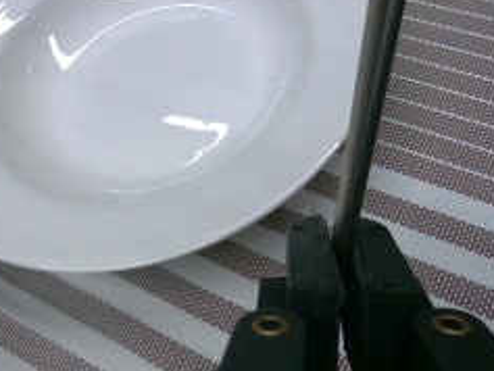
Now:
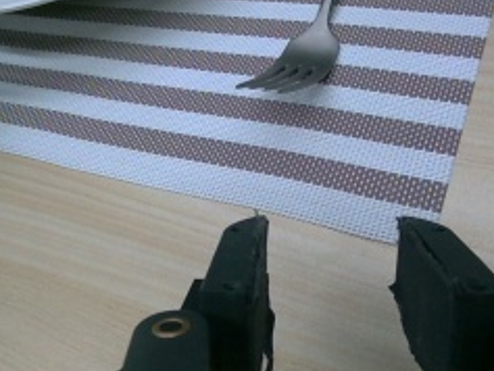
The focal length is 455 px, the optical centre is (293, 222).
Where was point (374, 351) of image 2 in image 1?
out of view
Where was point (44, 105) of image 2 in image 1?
[76, 348]
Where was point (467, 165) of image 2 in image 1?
out of view
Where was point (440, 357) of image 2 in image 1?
on the gripper
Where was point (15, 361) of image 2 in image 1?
out of view
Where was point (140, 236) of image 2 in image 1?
out of view
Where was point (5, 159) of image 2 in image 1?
out of view
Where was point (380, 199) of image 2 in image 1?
out of view
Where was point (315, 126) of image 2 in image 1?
out of view
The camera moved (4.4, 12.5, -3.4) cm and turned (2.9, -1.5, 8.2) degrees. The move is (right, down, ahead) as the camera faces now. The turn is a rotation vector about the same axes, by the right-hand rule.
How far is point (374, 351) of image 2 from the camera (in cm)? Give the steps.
Match in image 1: out of view, so can't triangulate
Estimated depth ≈ 13.5 cm
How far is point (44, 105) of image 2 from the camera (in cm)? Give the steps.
Match in image 1: (76, 348)
Lens distortion: small
Without the rotation = (76, 348) rotated by (-2.9, 1.5, -8.2) degrees = (109, 401)
Parallax in y = 401 − 105 = 296 px
Pixels from centre = 401 − 222 = 179 px
Depth = (focal length × move down − pixels from centre × move ahead) ÷ parallax = (455 × 12.5 − 179 × (-3.4)) ÷ 296 = (5687.5 − (-608.6)) ÷ 296 = 6296.1 ÷ 296 = 21.3 cm
